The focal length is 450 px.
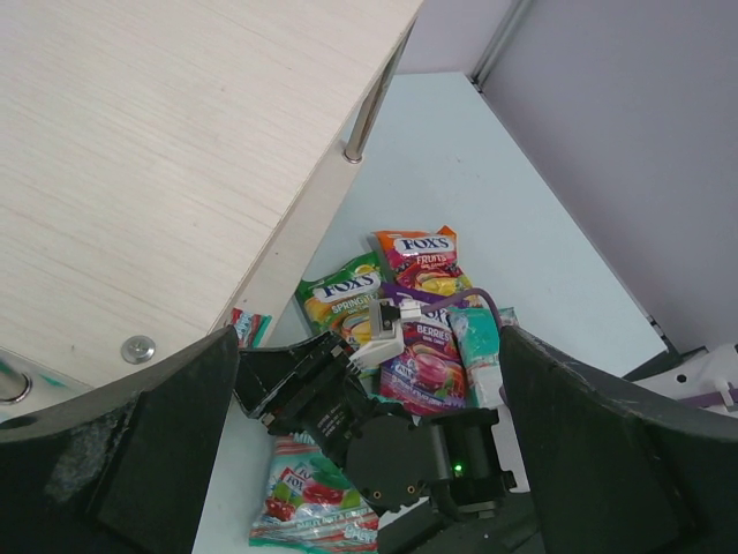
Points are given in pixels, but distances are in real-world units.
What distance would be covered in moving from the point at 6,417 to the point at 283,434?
0.241 metres

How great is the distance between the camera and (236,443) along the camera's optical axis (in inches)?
18.99

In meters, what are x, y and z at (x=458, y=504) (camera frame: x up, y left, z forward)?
(-0.168, -0.064, 0.336)

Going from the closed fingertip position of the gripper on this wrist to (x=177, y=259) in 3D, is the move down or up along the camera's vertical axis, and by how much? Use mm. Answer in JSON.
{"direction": "up", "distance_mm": 27}

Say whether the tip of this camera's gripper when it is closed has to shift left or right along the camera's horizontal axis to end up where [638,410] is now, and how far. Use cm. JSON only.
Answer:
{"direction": "right", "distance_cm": 4.8}

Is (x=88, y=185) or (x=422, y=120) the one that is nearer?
(x=88, y=185)

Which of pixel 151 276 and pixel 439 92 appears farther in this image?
pixel 439 92

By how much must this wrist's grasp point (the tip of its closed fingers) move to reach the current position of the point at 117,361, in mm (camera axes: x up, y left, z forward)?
(-13, 96, 22)

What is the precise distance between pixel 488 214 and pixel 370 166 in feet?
0.733

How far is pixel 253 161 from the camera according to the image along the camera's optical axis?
0.238 m

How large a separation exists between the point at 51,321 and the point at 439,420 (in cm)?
26.3

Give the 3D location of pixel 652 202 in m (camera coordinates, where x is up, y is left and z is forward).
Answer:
(0.140, -0.501, 0.802)

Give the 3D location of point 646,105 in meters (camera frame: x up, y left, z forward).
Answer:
(0.301, -0.471, 0.768)

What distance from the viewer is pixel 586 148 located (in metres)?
0.880

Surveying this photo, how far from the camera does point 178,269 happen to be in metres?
0.196

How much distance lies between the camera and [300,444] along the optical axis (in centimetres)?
48.2

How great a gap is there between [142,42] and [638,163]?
2.701ft

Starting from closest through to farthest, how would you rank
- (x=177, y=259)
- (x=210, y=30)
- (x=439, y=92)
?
(x=177, y=259) → (x=210, y=30) → (x=439, y=92)

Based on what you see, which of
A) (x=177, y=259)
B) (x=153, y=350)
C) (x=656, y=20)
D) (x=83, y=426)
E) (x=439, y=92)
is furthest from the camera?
(x=439, y=92)

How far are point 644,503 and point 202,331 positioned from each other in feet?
0.536

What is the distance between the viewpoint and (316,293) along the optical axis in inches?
22.88

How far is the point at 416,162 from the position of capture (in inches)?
31.58

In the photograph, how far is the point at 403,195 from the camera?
0.749 m

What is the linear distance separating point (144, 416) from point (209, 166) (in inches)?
6.57

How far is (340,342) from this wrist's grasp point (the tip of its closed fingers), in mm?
234

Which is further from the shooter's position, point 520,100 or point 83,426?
point 520,100

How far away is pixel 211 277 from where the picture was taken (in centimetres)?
19.9
